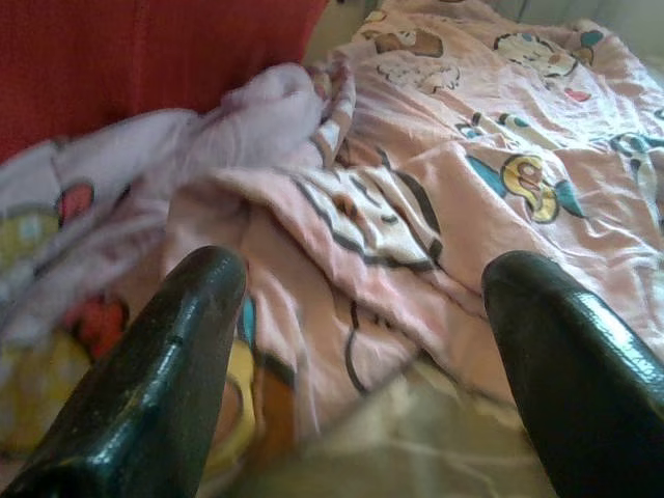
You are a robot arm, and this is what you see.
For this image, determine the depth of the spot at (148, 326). 66 mm.
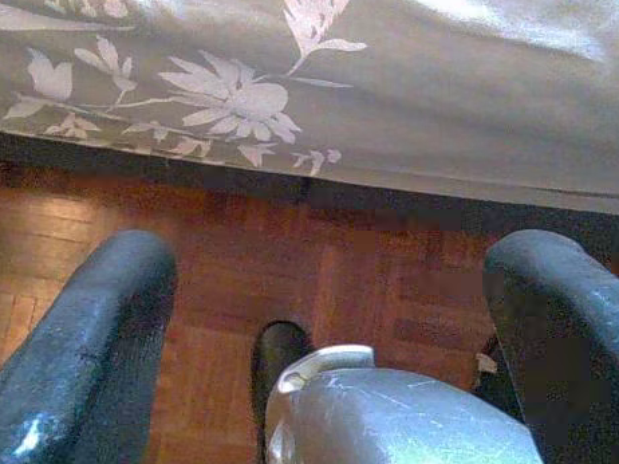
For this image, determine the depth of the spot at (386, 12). 276 mm.
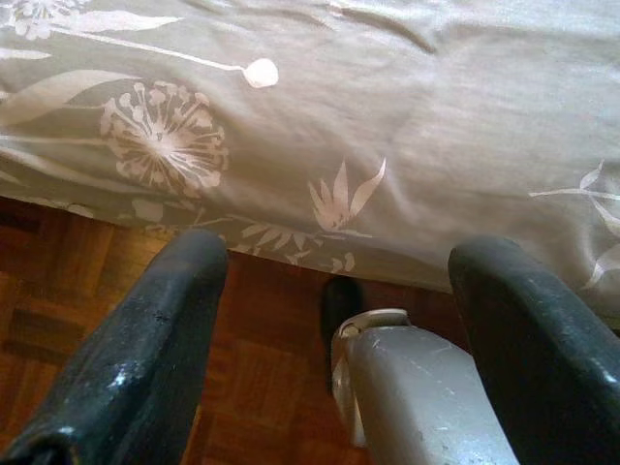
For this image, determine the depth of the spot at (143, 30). 253 mm.
